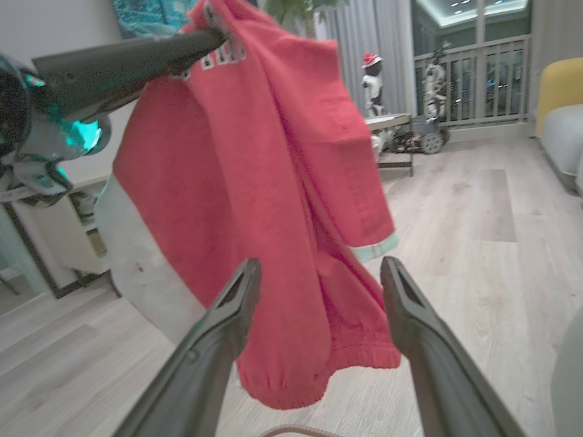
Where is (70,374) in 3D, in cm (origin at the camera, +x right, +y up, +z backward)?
(-68.4, -48.5, -98.2)

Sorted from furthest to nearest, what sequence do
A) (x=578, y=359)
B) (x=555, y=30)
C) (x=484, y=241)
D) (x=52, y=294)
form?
(x=555, y=30), (x=52, y=294), (x=484, y=241), (x=578, y=359)

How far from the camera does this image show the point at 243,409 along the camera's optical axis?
0.712 metres

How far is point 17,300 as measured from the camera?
5.271ft

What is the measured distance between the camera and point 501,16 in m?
2.912

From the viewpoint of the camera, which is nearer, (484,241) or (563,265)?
(563,265)

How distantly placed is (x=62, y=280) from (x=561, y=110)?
3.173 meters

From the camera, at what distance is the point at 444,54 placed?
305.5cm

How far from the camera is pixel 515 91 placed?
9.899ft

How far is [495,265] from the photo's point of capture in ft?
3.348

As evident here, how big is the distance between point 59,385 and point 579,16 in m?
4.197

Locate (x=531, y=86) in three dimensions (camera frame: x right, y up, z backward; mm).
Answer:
(2394, 1322, -2781)

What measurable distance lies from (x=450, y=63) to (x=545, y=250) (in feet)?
10.137

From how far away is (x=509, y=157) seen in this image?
7.543 ft

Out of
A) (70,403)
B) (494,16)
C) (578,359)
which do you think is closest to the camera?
(578,359)

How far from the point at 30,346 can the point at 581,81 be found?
3.508 metres

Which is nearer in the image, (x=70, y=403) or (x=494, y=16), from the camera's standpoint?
(x=70, y=403)

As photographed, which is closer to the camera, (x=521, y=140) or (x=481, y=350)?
(x=481, y=350)

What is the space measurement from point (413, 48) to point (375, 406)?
3.865 m

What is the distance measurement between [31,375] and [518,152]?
3.259m

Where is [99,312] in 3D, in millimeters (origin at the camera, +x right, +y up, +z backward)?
(-797, -392, -1321)

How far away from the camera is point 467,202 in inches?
63.30

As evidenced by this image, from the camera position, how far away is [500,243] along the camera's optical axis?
114.7cm
